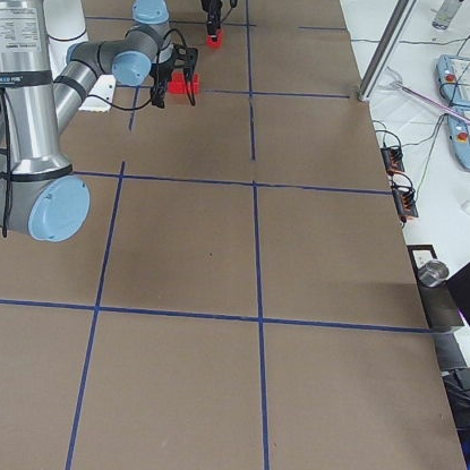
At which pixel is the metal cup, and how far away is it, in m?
(430, 272), 1.086 m
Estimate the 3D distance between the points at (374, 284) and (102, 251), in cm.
70.3
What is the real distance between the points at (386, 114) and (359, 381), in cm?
101.6
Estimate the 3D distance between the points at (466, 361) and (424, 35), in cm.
142.7
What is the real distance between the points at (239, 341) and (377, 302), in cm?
36.0
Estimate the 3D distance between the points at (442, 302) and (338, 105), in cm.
69.5
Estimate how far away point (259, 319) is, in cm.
100.5
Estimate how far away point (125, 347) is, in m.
0.973
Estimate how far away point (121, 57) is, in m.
0.881
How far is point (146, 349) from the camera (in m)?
0.967
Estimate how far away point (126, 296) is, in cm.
104.1
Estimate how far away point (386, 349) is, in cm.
96.9
